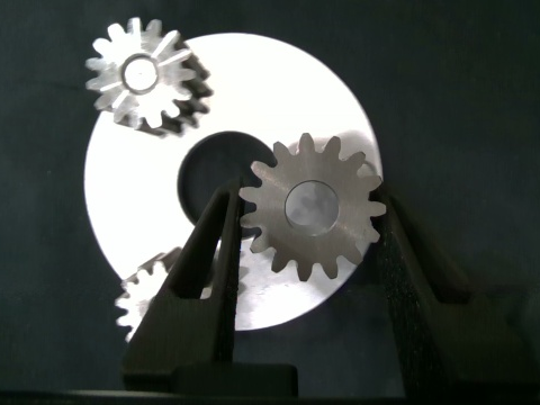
how far between point 59,35 and point 440,178
Answer in cm.

19.3

Depth to the round silver plate @ 141,192, please. Answer in cm. If it isn't there, say not visible.

16.9

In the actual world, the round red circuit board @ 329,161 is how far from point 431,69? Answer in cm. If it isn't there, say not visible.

not visible

